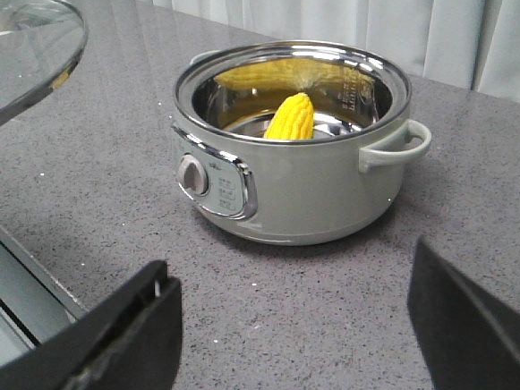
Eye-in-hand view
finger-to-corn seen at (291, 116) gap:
37.4 centimetres.
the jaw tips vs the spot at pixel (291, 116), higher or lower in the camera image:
Lower.
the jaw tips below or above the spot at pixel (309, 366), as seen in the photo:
Above.
